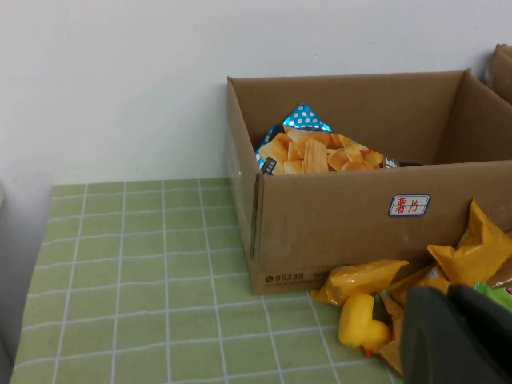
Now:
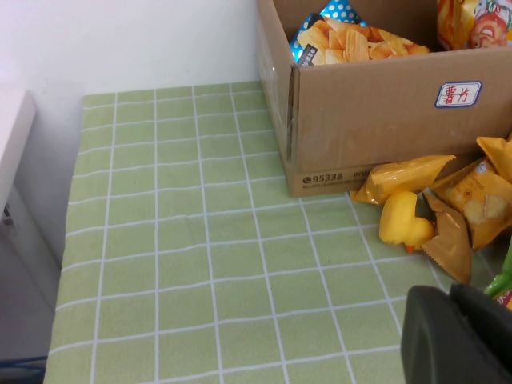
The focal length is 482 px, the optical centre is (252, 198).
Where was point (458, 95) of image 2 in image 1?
[409, 206]
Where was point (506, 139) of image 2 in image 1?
[455, 248]
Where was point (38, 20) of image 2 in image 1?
[15, 114]
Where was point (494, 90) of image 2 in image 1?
[441, 202]
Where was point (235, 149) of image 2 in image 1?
[201, 243]
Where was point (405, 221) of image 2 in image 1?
[362, 324]
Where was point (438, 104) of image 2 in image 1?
[391, 213]
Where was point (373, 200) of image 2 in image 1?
[333, 300]
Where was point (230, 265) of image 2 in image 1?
[189, 366]
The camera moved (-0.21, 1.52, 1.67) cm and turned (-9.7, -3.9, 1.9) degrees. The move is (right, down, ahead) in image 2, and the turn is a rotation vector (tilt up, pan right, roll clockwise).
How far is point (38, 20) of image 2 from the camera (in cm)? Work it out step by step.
Match in image 1: (15, 114)
Lens distortion: small
With the camera's turn undone = (15, 114) rotated by (9.7, 3.9, -1.9) degrees = (41, 38)
Shift in y = 38 - 20 = 18 px
Pixels from centre = 38 - 198 = -160 px
Depth = (focal length · move down - pixels from centre · move ahead) / shift = (482 · 1.52 - (-160) · 1.67) / 18 = (732.64 - (-267.2)) / 18 = 999.84 / 18 = 55.5 cm
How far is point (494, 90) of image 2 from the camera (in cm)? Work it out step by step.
Match in image 1: (441, 202)
Lens distortion: small
With the camera's turn undone = (441, 202) rotated by (9.7, 3.9, -1.9) degrees = (482, 111)
Shift in y = 111 - 90 = 21 px
Pixels from centre = 111 - 198 = -87 px
Depth = (focal length · move down - pixels from centre · move ahead) / shift = (482 · 1.52 - (-87) · 1.67) / 21 = (732.64 - (-145.29)) / 21 = 877.93 / 21 = 41.8 cm
